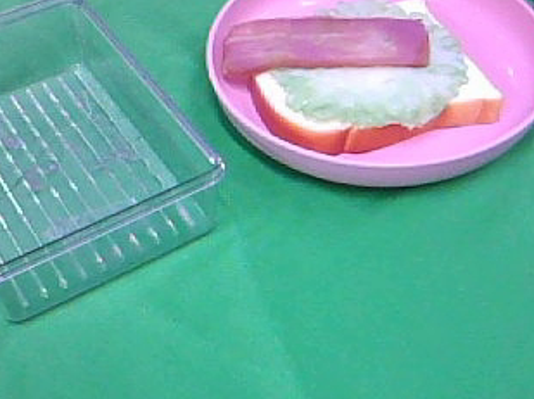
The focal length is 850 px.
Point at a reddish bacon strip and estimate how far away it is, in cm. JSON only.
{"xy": [260, 45], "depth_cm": 52.9}
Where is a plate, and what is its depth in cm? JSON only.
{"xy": [498, 28], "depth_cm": 55.2}
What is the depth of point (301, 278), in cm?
44.6
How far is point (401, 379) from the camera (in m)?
0.407
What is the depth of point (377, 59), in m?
0.513
